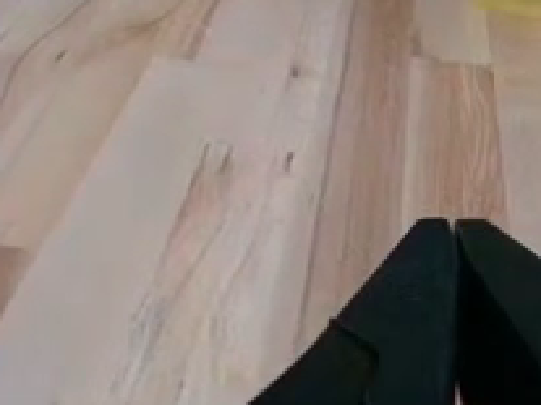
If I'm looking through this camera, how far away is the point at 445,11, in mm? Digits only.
492
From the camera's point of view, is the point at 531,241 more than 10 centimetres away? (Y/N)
Y
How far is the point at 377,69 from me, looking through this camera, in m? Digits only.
0.437
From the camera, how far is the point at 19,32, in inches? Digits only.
18.1
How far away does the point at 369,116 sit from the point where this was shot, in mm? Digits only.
400
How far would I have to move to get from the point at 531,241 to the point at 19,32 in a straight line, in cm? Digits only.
28.8
